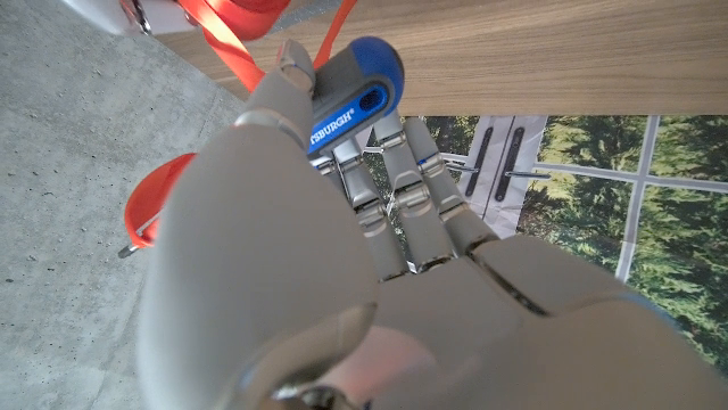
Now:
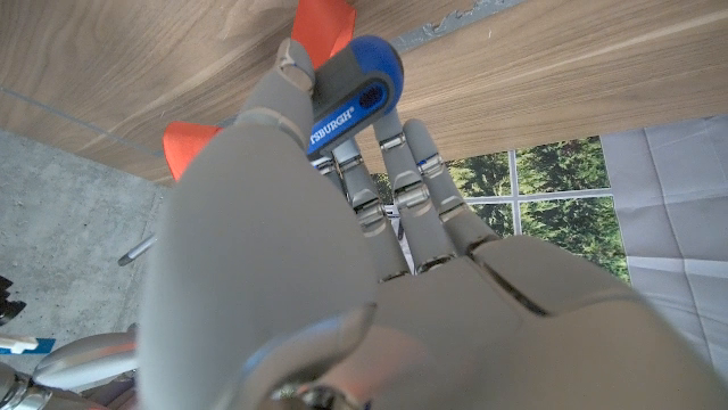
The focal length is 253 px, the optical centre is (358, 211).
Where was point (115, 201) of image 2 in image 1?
[179, 92]
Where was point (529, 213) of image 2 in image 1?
[657, 200]
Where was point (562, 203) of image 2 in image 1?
[717, 197]
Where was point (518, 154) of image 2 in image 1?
[663, 122]
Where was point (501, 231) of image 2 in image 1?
[607, 214]
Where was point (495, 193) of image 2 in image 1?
[613, 166]
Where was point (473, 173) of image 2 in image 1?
[587, 136]
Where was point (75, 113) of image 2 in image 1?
out of view
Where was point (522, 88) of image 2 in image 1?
out of view
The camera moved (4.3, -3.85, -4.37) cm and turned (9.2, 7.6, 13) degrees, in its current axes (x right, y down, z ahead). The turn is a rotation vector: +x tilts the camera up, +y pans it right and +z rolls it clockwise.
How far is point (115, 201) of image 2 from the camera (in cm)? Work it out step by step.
In image 1: (179, 92)
Lens distortion: small, but non-square pixels can throw off triangulation
Depth: about 69.5 cm
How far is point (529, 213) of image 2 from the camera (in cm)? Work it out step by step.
In image 1: (657, 200)
Lens distortion: small
Corrected for the turn = (657, 200) rotated by (-9.2, -7.6, -13) degrees = (580, 185)
Shift in x = 580 - 529 = 51 px
Pixels from centre = 580 - 358 = 222 px
Depth = (focal length * move right - pixels from centre * move ahead) / shift = (253 * 4.3 - 222 * (-4.37)) / 51 = (1087.9 - (-970.14)) / 51 = 2058.04 / 51 = 40.4 cm
